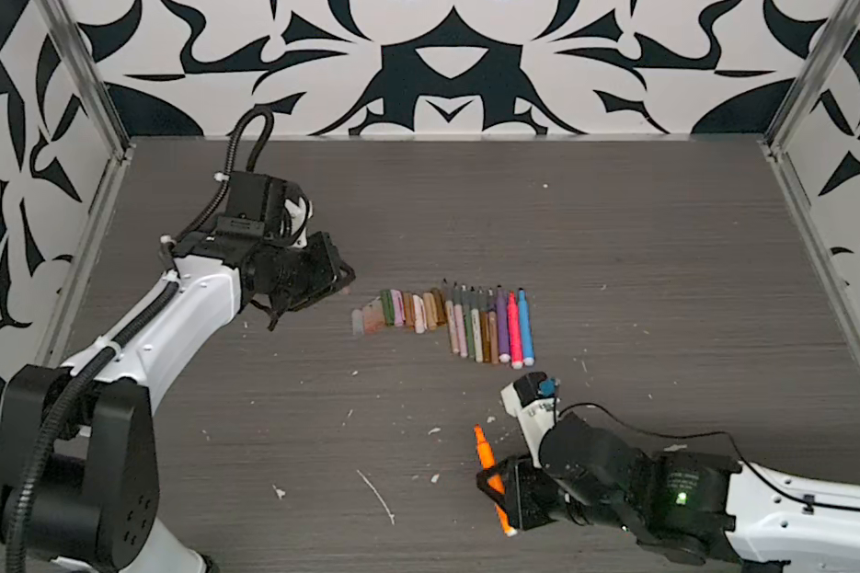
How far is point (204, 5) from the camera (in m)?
1.074
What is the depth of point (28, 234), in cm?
101.3
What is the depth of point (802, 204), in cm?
120.8
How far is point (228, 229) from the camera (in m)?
0.715
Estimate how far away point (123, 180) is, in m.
1.220
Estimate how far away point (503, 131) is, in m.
1.274
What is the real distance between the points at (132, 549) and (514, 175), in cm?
87.7
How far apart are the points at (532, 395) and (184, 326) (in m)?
0.357
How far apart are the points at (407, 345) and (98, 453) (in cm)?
56.5
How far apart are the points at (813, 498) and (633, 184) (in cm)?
73.0
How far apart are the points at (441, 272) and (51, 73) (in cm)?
67.9
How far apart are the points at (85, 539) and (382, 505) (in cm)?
45.6
